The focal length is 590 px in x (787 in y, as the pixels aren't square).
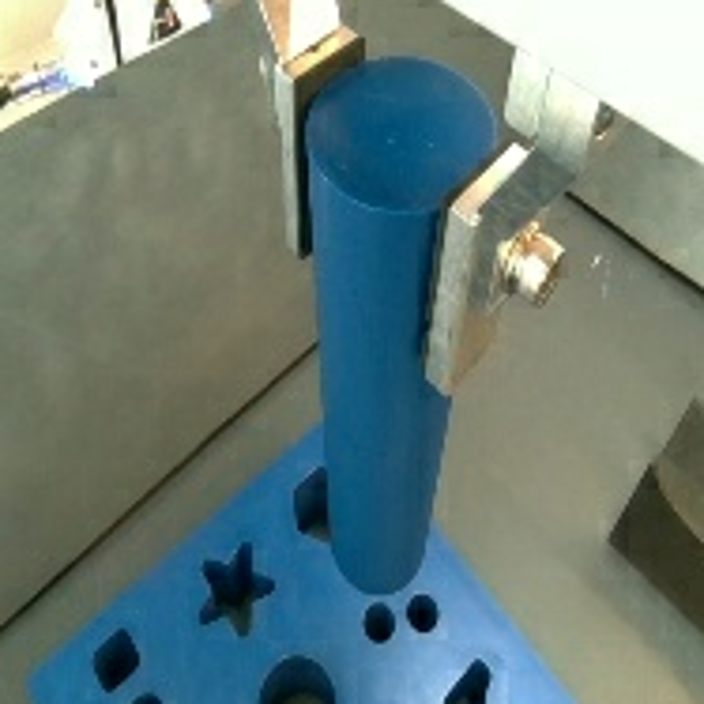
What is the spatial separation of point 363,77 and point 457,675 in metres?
0.264

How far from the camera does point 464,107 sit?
134mm

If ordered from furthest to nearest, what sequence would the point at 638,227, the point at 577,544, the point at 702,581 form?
the point at 638,227
the point at 577,544
the point at 702,581

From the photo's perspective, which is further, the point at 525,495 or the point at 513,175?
the point at 525,495

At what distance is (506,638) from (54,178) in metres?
0.363

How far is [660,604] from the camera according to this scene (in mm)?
397

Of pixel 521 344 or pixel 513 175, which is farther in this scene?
pixel 521 344

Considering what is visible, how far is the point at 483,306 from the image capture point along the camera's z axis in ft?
0.416

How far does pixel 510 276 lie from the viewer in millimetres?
123

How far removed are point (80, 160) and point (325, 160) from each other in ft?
1.116

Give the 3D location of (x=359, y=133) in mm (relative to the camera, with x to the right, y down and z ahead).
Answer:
(2, -35, 129)

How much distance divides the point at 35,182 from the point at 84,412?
0.388ft

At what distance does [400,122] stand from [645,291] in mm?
497

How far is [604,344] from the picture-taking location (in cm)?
51.9

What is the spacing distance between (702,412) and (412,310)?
0.387 meters

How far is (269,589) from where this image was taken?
35.5cm

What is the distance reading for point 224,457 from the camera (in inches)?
17.73

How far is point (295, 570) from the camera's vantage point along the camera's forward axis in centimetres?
35.2

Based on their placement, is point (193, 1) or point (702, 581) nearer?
point (702, 581)

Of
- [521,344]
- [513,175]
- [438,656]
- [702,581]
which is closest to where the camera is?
[513,175]

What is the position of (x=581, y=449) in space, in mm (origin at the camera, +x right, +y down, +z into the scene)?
(181, 58, 462)

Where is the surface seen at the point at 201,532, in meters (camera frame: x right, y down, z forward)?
(-0.094, 0.085, 0.363)

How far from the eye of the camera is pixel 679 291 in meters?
0.553
